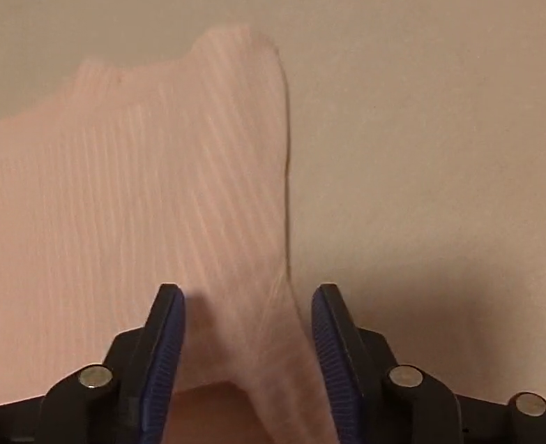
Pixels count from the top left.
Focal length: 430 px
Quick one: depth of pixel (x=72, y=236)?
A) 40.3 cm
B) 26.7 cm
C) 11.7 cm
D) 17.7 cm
D
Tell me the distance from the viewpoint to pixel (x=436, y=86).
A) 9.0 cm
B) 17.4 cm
B
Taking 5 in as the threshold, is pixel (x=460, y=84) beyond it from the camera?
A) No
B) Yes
B
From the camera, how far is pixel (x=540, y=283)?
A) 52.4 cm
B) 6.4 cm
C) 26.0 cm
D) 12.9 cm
D
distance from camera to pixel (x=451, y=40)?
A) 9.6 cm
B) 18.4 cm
B
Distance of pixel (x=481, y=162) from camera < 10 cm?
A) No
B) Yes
A
